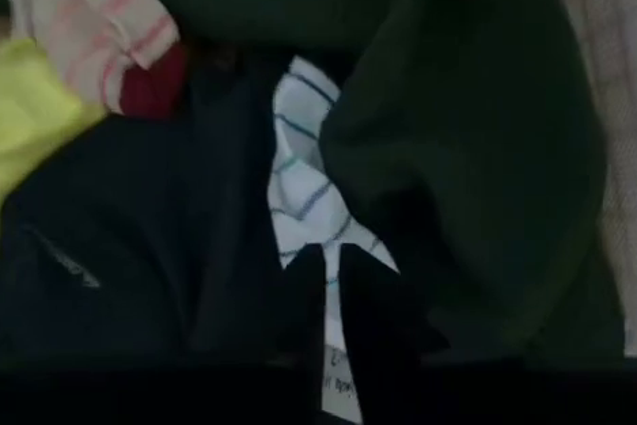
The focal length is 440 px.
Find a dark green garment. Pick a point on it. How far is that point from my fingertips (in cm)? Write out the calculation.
Where the fingertips would meet: pixel (329, 258), depth: about 10.9 cm
Dark green garment: pixel (465, 141), depth: about 18.2 cm
Ahead = object depth - fingertip depth = 18.2 - 10.9 = 7.3 cm
Right of the fingertips: about 6.3 cm
Down from the fingertips: about -3.6 cm
Distance = sqrt(ahead^2 + right^2 + down^2) = sqrt(7.3^2 + 6.3^2 + (-3.6)^2) = 10.3 cm
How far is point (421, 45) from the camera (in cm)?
17.2
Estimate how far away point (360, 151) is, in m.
0.187
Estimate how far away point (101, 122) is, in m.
0.221
